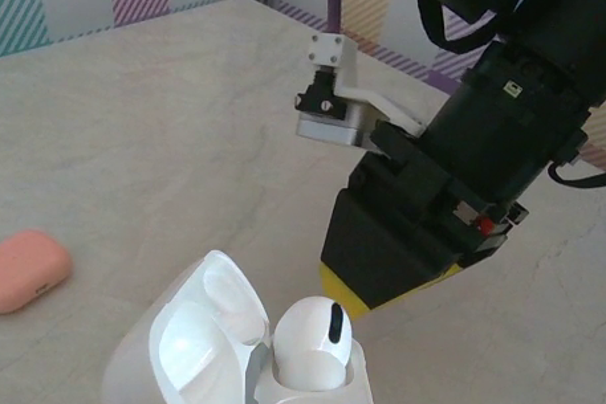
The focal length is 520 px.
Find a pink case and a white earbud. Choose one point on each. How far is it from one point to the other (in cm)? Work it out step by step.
Pink case: at (24, 265), depth ≈ 31.5 cm
White earbud: at (313, 337), depth ≈ 9.4 cm
Offset in the image plane ≈ 17.3 cm
Depth offset = 31.5 − 9.4 = 22.1 cm
Distance = √(offset in the image plane² + depth offset²) = √(17.3² + 22.1²) = 28.1 cm
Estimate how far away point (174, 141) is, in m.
0.463
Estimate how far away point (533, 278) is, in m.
0.416
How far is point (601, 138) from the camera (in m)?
0.619
